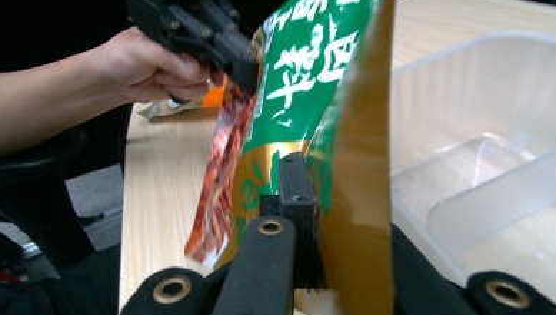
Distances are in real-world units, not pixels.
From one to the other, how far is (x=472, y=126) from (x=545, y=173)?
0.10 m

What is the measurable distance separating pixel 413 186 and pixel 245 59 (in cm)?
16.8

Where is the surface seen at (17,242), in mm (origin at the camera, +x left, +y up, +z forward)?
(997, -326, 1174)

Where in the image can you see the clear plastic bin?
(488, 125)

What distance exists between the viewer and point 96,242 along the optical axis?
1.20 metres

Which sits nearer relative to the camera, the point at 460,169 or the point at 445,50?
the point at 445,50

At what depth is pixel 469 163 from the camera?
25.8 centimetres

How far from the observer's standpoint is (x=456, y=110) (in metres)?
0.26

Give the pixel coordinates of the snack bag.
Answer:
[308, 89]

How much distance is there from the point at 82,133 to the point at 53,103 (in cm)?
9.2

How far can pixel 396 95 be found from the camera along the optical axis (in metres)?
0.23

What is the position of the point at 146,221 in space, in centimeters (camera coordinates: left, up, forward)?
(12.8, -6.2, 30.1)

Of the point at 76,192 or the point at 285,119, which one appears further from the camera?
the point at 76,192

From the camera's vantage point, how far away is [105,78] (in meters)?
0.29

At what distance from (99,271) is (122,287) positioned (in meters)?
0.12

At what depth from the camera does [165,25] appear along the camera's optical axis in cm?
21.8

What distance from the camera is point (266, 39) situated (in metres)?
0.18

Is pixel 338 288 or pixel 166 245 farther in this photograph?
pixel 166 245

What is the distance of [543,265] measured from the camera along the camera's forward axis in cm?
19.1
